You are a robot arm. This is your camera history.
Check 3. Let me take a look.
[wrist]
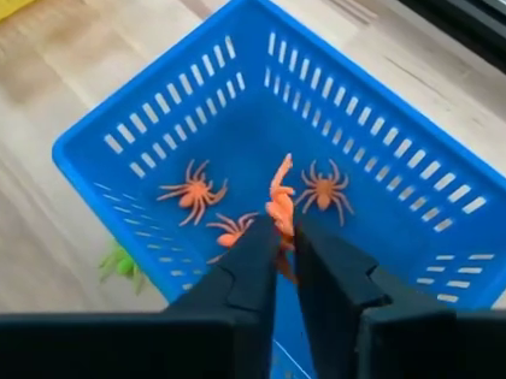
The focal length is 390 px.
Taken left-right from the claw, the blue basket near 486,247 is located 3.1 inches right.
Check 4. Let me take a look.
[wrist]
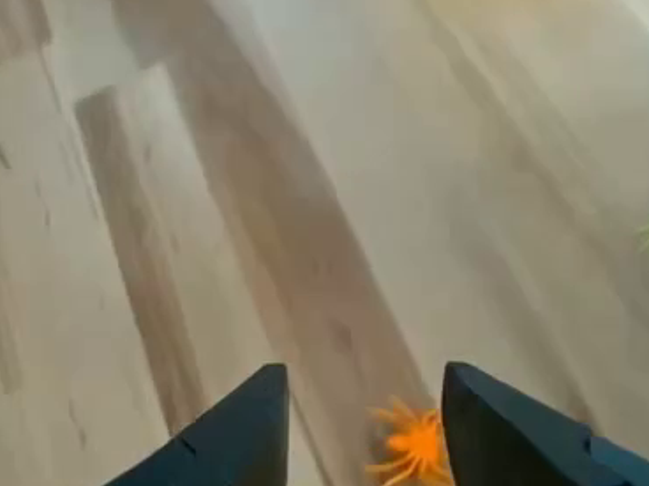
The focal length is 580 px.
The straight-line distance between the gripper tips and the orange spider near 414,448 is 3.4 inches.
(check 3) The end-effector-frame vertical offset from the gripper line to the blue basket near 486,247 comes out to 1.0 inches down.
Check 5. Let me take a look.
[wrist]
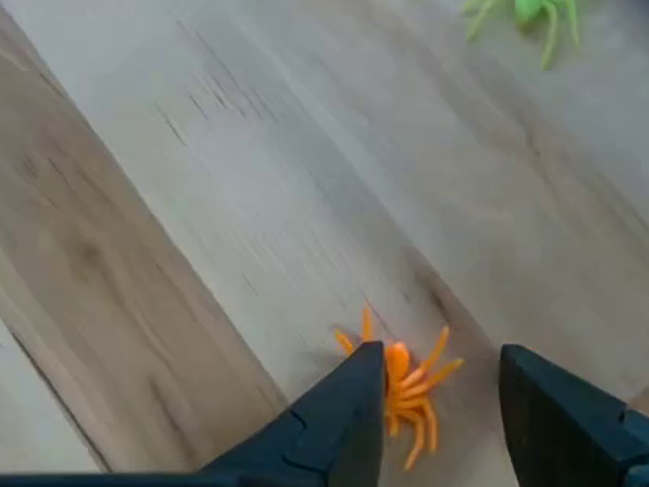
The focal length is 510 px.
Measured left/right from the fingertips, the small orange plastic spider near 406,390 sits 0.4 inches left.
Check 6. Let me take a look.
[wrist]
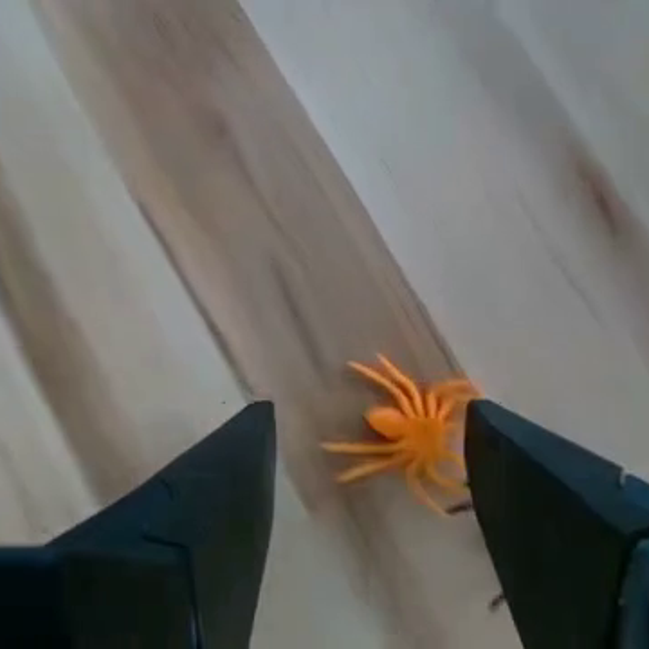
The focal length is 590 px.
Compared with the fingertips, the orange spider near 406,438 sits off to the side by 0.3 inches right.
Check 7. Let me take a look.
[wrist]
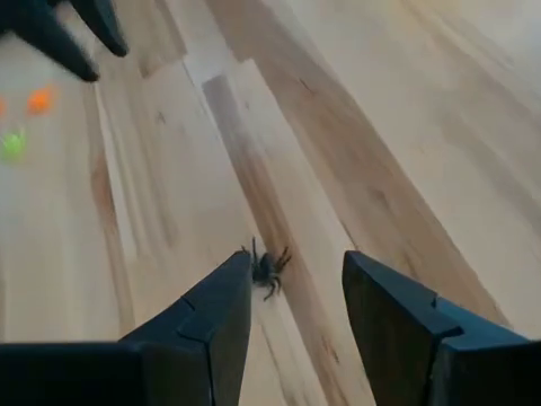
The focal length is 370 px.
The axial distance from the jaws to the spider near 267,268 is 3.3 inches.
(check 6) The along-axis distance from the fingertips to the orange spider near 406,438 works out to 0.4 inches.
